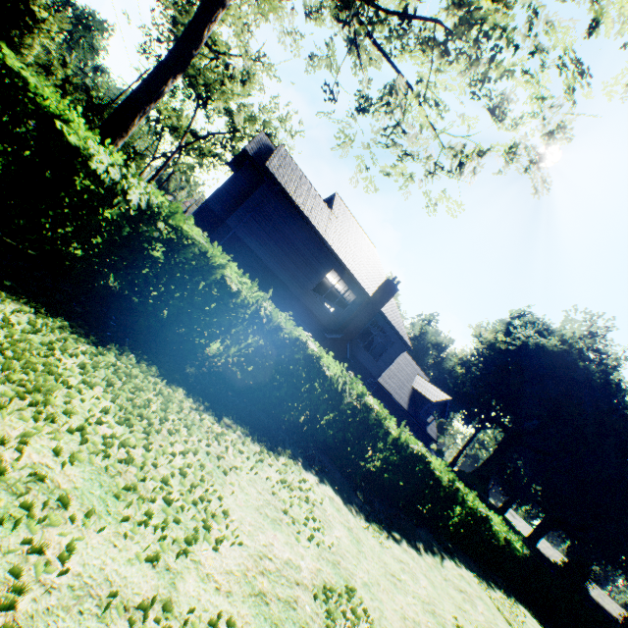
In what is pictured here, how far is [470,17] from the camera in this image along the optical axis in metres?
5.29

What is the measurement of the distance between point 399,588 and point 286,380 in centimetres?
533

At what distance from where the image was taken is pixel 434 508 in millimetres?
13625

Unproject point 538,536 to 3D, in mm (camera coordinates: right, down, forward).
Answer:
(37421, 37094, 52406)

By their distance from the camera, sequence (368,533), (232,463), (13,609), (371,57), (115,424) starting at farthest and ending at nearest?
(368,533)
(371,57)
(232,463)
(115,424)
(13,609)

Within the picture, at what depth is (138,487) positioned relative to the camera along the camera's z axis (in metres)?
3.37

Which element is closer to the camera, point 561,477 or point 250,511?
point 250,511

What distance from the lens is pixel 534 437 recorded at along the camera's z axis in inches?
1897

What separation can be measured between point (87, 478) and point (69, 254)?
4787 mm

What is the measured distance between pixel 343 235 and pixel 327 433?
1431 cm

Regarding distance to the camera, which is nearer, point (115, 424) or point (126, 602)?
point (126, 602)

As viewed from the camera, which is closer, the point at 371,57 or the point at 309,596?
the point at 309,596

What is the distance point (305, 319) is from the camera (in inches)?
772

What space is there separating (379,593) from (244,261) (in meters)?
14.7

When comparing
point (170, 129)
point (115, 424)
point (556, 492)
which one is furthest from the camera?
point (556, 492)

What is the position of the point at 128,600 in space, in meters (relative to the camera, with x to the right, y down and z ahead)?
(-1.43, 2.20, 2.41)

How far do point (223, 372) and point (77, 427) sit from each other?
486cm

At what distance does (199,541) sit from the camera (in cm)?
341

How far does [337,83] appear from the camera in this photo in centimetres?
808

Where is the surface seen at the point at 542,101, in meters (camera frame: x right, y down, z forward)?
(5.75, -5.35, 7.91)

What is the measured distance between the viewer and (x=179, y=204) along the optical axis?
686 cm

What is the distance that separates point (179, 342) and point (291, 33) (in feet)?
36.1

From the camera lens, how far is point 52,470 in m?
2.79
